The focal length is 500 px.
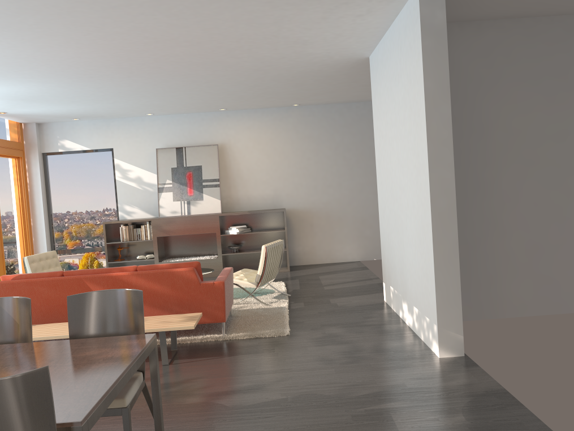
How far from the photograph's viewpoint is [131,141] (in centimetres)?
986

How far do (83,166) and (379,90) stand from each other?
650cm

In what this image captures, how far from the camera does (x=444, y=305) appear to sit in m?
4.30

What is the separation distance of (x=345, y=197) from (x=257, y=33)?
530 centimetres

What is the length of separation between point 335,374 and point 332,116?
21.8 feet

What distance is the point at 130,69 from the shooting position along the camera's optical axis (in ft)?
20.3

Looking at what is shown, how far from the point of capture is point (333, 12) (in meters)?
4.67

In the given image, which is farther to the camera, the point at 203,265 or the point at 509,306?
the point at 203,265

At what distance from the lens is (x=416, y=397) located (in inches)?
141

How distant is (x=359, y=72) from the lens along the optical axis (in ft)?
23.9

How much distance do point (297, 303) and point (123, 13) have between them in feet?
13.4

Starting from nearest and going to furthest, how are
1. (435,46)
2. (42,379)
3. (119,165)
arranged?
(42,379)
(435,46)
(119,165)

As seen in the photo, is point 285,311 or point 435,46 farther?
point 285,311

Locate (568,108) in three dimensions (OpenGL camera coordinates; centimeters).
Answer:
(296, 113, -528)

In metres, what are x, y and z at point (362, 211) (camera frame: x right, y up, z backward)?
(1.50, 0.08, -10.00)

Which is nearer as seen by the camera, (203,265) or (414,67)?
(414,67)

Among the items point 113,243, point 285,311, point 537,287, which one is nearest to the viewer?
point 537,287

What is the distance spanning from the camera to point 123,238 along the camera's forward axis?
932cm

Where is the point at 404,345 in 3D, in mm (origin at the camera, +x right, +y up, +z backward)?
(1097, -1219, -4711)

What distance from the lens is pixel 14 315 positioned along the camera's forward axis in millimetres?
3231

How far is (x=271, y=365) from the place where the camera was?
4.44m

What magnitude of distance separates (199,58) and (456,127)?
3.04m

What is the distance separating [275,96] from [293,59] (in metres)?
2.42
